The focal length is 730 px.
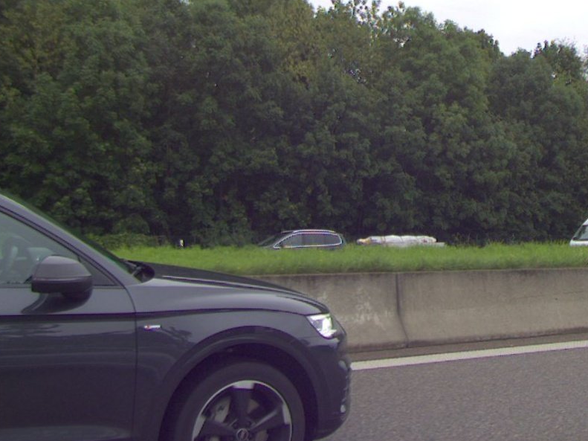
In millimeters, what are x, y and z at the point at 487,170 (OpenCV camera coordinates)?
(12020, -2978, 44615)

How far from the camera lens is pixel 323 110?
40248 millimetres

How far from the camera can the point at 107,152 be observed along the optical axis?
1422 inches

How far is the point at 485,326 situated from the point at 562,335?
0.92 meters

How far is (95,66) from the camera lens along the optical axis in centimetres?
3664

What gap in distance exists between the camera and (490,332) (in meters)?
8.69

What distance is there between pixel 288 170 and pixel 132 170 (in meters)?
8.37

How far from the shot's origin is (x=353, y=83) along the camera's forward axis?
1715 inches

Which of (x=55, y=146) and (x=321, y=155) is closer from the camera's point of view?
(x=55, y=146)

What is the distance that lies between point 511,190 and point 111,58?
26.5 meters

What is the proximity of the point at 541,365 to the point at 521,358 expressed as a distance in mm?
374

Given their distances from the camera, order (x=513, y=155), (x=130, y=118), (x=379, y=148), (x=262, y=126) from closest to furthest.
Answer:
1. (x=130, y=118)
2. (x=262, y=126)
3. (x=379, y=148)
4. (x=513, y=155)

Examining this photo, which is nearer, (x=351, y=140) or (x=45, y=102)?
(x=45, y=102)

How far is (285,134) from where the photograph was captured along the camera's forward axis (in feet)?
135

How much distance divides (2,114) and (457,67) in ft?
87.2

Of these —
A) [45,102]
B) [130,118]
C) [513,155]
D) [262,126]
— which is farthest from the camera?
[513,155]

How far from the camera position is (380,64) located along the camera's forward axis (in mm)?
53754

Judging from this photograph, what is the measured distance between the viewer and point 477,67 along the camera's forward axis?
47747mm

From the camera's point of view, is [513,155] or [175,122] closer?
[175,122]

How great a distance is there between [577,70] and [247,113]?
36.4 metres

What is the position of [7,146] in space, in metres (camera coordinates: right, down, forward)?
(-13.61, -3.40, 36.09)

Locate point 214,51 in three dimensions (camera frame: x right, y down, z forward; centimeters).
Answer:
(-396, -819, 3729)

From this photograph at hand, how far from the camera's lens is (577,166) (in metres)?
51.2
